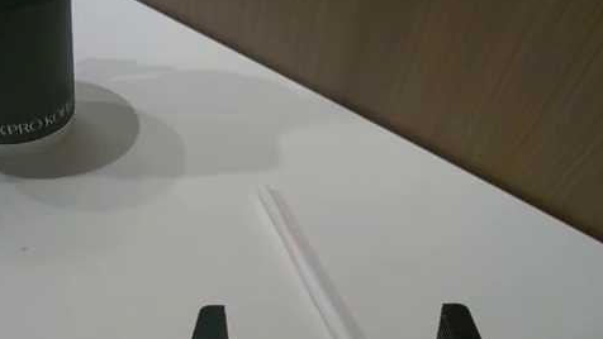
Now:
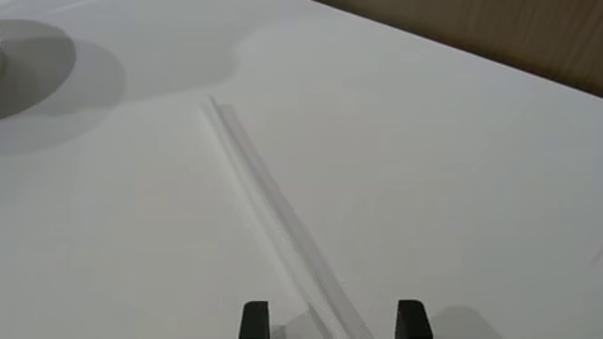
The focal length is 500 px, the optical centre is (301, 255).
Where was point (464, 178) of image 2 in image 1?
[470, 281]
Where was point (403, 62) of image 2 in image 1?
[420, 174]
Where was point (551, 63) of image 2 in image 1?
[538, 194]
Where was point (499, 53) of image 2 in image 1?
[497, 179]
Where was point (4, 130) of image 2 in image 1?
[75, 186]
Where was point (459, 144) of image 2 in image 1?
[465, 251]
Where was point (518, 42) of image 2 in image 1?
[514, 173]
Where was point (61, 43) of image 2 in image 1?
[124, 111]
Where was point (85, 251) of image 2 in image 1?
[155, 309]
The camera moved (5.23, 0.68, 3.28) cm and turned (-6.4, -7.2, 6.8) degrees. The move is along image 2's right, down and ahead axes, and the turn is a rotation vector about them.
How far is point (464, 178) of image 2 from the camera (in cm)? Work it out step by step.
In image 1: (470, 281)
Lens distortion: small
Without the rotation = (470, 281) rotated by (6.4, 7.2, -6.8) degrees = (543, 200)
Shift in x = 543 - 464 = 79 px
Pixels from centre = 543 - 301 = 242 px
Depth = (focal length × move right - pixels from centre × move ahead) / shift = (500 × 5.23 - 242 × 3.28) / 79 = (2615 - 793.76) / 79 = 1821.24 / 79 = 23.1 cm
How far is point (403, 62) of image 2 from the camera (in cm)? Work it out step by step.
In image 1: (420, 174)
Lens distortion: small
Without the rotation = (420, 174) rotated by (6.4, 7.2, -6.8) degrees = (478, 93)
Shift in x = 478 - 403 = 75 px
Pixels from centre = 478 - 301 = 177 px
Depth = (focal length × move right - pixels from centre × move ahead) / shift = (500 × 5.23 - 177 × 3.28) / 75 = (2615 - 580.56) / 75 = 2034.44 / 75 = 27.1 cm
